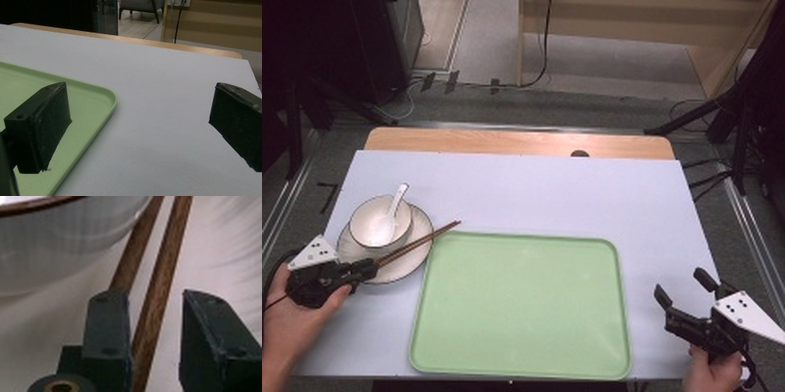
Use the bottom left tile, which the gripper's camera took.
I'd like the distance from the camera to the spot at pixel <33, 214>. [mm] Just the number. 89
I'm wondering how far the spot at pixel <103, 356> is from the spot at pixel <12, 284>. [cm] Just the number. 5.0
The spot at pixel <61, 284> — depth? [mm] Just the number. 165
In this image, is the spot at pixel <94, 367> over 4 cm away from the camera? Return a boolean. true
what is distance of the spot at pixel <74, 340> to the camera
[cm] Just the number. 15.4
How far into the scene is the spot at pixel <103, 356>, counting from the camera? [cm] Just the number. 7.3
